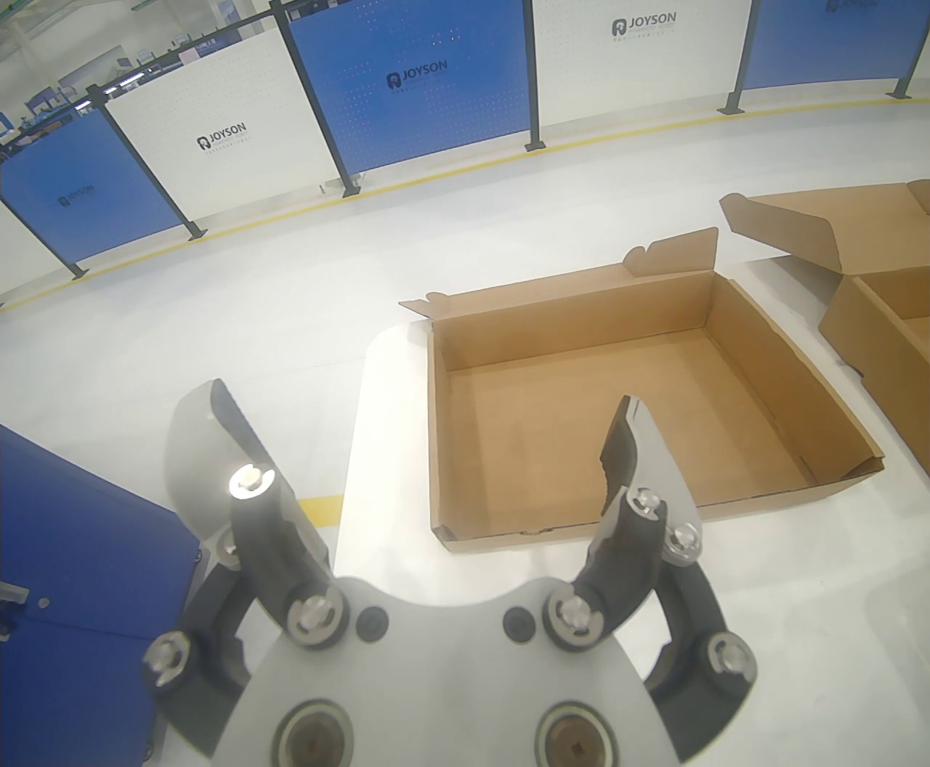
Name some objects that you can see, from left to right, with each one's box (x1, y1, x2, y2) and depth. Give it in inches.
1. white partition panel: [109, 29, 338, 219]; 92.5 in
2. blue partition panel: [291, 0, 530, 173]; 87.3 in
3. open cardboard box: [403, 229, 882, 550]; 15.4 in
4. white partition panel: [533, 0, 751, 125]; 84.0 in

